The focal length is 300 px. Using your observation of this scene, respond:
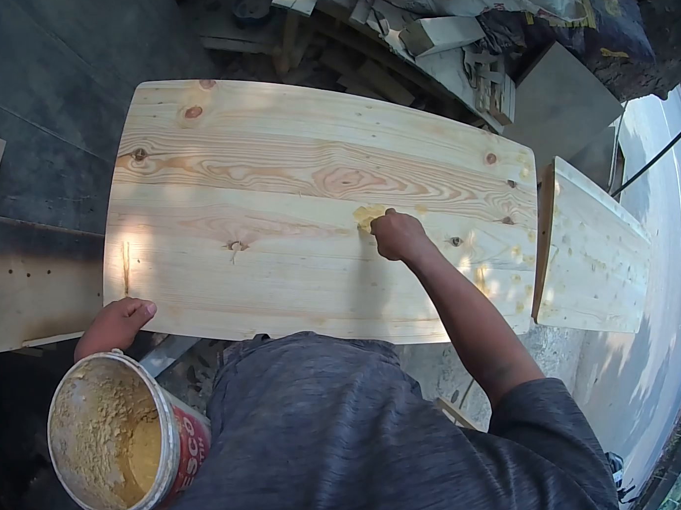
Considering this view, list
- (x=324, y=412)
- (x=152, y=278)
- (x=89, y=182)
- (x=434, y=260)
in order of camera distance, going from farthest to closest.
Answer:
(x=89, y=182) → (x=152, y=278) → (x=434, y=260) → (x=324, y=412)

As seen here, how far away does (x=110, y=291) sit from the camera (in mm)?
535

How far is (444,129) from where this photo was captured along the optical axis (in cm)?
73.1

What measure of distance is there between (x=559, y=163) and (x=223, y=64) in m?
1.57

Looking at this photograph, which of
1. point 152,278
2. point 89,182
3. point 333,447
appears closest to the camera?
point 333,447

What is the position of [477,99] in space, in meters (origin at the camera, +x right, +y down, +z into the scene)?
(0.529, -0.596, 0.968)

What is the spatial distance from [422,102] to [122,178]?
4.462ft

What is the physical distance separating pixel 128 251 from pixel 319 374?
0.52 metres

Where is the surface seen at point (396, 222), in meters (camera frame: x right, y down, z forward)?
(0.095, -0.055, 0.508)

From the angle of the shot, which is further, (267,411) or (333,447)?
(267,411)

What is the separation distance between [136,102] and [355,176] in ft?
1.88

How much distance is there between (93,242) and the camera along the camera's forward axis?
634 mm

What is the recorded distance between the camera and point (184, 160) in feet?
1.91

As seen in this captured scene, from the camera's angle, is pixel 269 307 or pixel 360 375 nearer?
pixel 360 375

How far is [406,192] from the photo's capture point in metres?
0.71

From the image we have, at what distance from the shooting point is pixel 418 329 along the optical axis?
0.71 m

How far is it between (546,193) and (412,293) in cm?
67.0

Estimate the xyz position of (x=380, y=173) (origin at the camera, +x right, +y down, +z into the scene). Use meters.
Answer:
(0.093, -0.191, 0.691)

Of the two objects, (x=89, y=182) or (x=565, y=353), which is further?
(x=565, y=353)

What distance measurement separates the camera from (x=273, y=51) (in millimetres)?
1025

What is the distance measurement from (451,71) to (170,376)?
1869 millimetres

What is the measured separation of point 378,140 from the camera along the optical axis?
685 mm

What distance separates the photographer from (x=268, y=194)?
632mm
